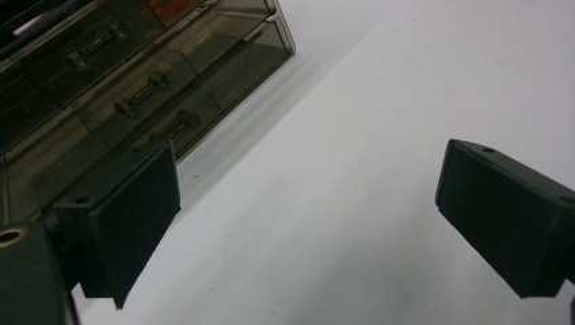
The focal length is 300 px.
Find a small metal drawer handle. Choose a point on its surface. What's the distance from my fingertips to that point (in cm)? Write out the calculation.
Where the fingertips would meet: at (313, 167), depth ≈ 11.2 cm
Small metal drawer handle: at (117, 31), depth ≈ 15.9 cm
Ahead = object depth − fingertip depth = 15.9 − 11.2 = 4.7 cm
Right of the fingertips ≈ -10.2 cm
Down from the fingertips ≈ -7.3 cm
Straight-line distance = √(ahead² + right² + down²) = √(4.7² + (-10.2)² + (-7.3)²) = 13.4 cm
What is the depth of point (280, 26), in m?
0.222
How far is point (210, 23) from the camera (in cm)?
19.0
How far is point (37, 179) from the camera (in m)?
0.161
